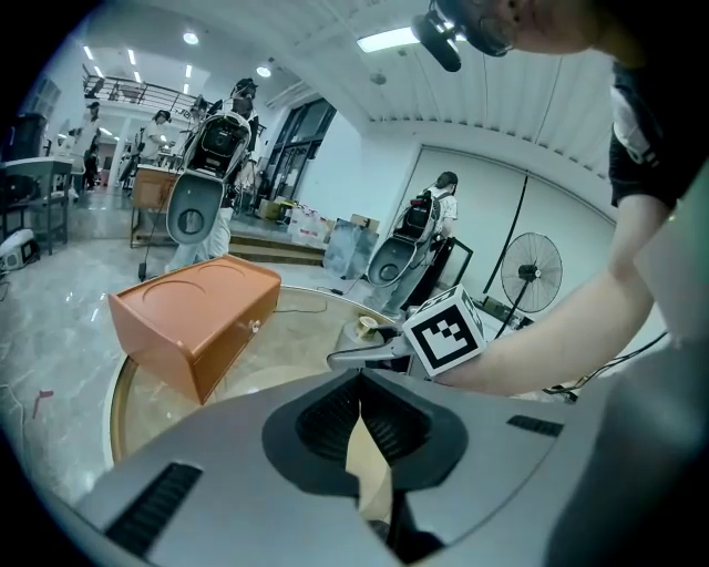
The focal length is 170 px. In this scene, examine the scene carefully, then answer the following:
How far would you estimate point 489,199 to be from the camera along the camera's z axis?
6.190ft

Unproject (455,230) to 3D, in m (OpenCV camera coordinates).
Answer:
(1.448, -0.797, 2.188)

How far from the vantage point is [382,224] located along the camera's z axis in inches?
103.03

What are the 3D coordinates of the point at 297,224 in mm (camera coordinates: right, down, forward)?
(-988, -1018, 2621)

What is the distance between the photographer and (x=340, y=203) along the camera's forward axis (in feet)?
9.970

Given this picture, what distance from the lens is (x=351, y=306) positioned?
0.510 meters

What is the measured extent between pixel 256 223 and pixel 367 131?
9.012 feet

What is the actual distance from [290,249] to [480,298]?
2854 mm

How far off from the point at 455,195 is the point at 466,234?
0.630 metres

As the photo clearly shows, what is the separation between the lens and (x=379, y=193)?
2618mm

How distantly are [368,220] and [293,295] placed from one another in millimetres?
2491

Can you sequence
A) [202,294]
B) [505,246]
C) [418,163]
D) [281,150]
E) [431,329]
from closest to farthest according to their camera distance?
1. [431,329]
2. [202,294]
3. [505,246]
4. [418,163]
5. [281,150]

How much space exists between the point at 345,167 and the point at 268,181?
3.554 metres

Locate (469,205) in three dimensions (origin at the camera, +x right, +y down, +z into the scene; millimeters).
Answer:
(1642, -1170, 2054)

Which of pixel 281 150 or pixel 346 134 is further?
pixel 281 150

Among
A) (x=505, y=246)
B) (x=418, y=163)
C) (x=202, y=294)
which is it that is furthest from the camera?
(x=418, y=163)

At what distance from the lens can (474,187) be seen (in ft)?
6.485

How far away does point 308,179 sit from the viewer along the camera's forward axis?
3.484 meters

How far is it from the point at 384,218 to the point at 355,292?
53.68 inches

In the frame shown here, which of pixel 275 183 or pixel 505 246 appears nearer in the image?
pixel 505 246

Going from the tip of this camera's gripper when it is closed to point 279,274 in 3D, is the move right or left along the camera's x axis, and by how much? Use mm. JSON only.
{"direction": "left", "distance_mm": 847}

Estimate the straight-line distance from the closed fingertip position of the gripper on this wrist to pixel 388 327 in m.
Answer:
0.161

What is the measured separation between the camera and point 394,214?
2647mm

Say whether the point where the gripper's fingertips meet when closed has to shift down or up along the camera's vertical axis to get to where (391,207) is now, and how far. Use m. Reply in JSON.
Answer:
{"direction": "up", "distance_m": 1.302}

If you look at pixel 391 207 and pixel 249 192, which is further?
pixel 249 192

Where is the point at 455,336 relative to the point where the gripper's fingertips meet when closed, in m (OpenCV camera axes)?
(0.089, -0.003, 0.038)

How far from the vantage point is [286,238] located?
2510 millimetres
